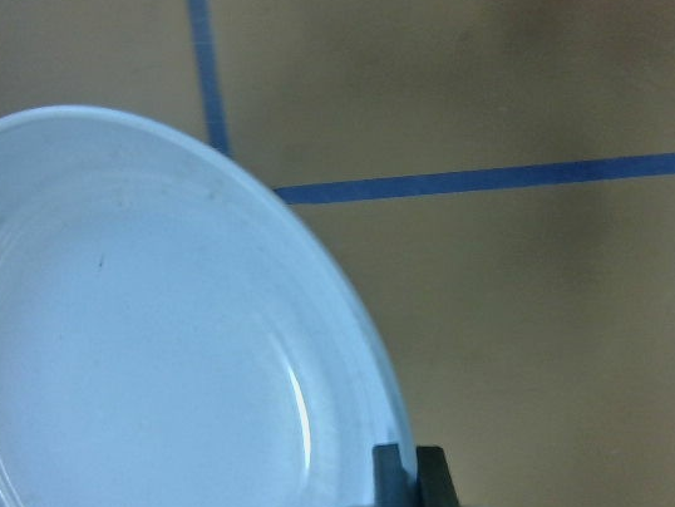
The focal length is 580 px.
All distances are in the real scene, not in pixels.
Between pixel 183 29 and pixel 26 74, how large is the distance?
0.277ft

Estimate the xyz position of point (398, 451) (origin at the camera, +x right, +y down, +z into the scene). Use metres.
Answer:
(0.016, 0.052, 0.149)

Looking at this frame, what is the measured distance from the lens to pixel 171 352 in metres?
0.189

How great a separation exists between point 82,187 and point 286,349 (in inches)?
3.04

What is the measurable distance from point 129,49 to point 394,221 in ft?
0.507

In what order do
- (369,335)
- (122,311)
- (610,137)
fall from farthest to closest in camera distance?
(610,137), (122,311), (369,335)

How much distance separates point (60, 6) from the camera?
0.293m

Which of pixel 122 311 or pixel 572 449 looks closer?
pixel 122 311

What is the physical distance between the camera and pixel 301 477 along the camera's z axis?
0.183 meters

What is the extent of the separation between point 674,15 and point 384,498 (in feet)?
0.829

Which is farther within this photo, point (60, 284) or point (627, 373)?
point (627, 373)

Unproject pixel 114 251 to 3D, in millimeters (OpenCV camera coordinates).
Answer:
(-69, -1, 184)

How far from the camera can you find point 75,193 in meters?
0.178

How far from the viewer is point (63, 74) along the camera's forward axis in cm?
29.8

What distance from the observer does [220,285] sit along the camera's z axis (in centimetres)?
18.0

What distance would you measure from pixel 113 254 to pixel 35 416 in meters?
0.068

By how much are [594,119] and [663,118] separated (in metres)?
0.032

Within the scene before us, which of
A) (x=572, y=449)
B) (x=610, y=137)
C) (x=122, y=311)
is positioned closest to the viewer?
(x=122, y=311)

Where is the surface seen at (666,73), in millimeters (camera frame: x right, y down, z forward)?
(152, -83, 261)

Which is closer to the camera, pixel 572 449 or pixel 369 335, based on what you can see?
pixel 369 335

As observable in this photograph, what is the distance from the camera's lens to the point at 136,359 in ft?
0.630

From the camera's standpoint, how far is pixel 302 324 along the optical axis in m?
0.174

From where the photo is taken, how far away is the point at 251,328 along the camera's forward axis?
18.1 centimetres
